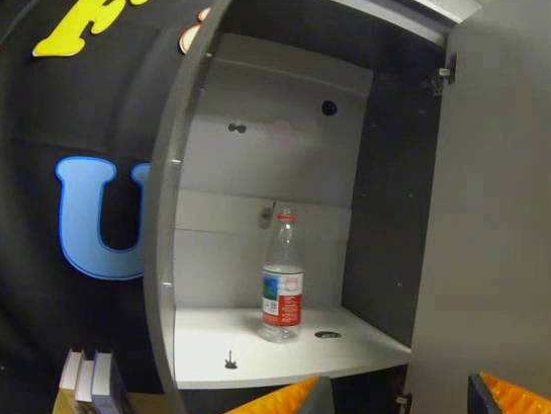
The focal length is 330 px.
camera to the spot at (450, 38) distance pls
(Unit: inches) Roughly is fine. Reply in plain English.
The depth of the spot at (450, 38) is 16 inches.
camera to the spot at (253, 79) distance pls
(Unit: inches) Roughly is fine. Reply in plain English.
The depth of the spot at (253, 79) is 25 inches.
camera to the spot at (175, 140) distance pls
(Unit: inches) Roughly is fine. Reply in plain English.
The depth of the spot at (175, 140) is 13 inches.
camera to the spot at (523, 380) distance pls
(Unit: inches) Roughly is fine. Reply in plain English.
The depth of the spot at (523, 380) is 9 inches.
